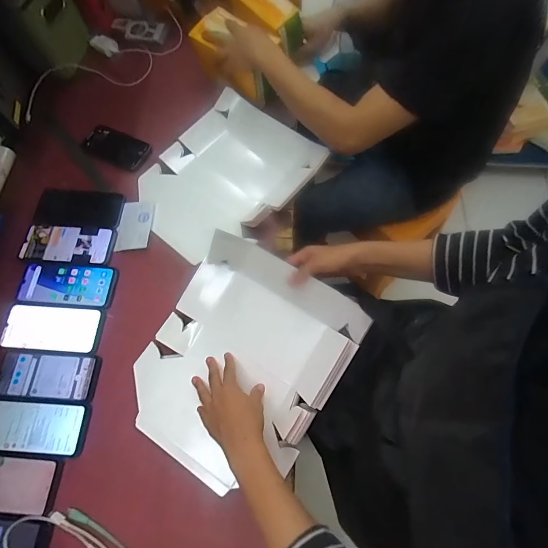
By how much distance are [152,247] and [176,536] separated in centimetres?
46.2

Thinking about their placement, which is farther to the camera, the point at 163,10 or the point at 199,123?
the point at 163,10

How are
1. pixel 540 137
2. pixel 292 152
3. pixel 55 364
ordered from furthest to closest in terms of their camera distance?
1. pixel 540 137
2. pixel 292 152
3. pixel 55 364

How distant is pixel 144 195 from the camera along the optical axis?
69.5 centimetres

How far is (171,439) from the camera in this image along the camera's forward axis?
0.506m

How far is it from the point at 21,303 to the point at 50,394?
175 millimetres

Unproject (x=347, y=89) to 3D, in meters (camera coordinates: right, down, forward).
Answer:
(0.189, -0.477, 0.875)

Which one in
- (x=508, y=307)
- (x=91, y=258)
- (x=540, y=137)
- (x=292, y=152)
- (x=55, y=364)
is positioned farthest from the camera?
(x=540, y=137)

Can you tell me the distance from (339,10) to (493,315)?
2.492 feet

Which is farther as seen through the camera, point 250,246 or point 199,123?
point 199,123

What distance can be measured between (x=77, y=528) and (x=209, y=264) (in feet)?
1.393

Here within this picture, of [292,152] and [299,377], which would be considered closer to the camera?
[299,377]

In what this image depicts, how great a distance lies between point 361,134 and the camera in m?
0.604

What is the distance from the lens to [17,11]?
0.690 m

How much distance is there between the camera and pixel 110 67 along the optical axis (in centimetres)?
84.7

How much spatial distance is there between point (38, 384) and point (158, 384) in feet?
0.657

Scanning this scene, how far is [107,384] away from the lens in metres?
0.556

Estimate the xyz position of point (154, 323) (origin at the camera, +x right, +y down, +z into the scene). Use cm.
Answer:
(-21.3, 8.8, 59.9)

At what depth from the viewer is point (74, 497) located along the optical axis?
1.617 ft

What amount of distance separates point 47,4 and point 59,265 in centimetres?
58.7

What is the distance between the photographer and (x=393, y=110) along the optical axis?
1.872 feet

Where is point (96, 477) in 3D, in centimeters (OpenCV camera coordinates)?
(-26.4, 30.4, 50.4)

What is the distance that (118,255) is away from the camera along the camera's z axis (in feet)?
2.076
